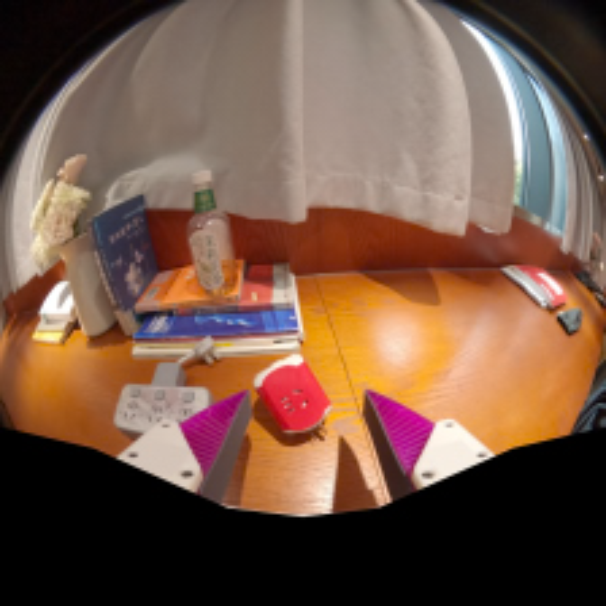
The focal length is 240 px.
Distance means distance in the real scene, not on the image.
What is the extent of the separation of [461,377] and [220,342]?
37.3 cm

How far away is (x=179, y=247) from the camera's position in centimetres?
45.8

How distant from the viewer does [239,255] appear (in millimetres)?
491

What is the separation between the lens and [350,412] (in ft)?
0.85

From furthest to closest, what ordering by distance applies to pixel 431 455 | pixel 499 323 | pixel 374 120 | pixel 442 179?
1. pixel 499 323
2. pixel 374 120
3. pixel 442 179
4. pixel 431 455

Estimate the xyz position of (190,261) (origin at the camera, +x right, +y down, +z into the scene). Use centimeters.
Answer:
(-25.1, -9.2, 48.0)

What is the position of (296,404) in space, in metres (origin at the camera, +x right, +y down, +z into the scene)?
(-0.007, 0.098, 0.214)

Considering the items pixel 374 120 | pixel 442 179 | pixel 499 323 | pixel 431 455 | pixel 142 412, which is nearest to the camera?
pixel 431 455

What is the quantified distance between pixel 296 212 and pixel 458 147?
292mm

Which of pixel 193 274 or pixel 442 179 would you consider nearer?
pixel 442 179

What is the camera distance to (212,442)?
90 mm

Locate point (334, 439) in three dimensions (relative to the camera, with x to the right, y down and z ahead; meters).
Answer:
(0.034, 0.154, 0.232)

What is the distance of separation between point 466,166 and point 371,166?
18.9 cm

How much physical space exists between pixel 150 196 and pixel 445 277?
0.72 metres

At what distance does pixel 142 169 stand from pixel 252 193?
11.48 inches

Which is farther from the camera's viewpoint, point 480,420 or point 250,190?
point 250,190

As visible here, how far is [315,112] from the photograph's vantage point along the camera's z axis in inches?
13.38

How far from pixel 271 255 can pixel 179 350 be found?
0.906ft

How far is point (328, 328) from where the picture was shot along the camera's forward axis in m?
0.39

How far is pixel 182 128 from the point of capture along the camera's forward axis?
1.091 feet

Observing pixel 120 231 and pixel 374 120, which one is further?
pixel 374 120

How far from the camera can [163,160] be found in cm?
36.3

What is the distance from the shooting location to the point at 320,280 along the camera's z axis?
524 millimetres
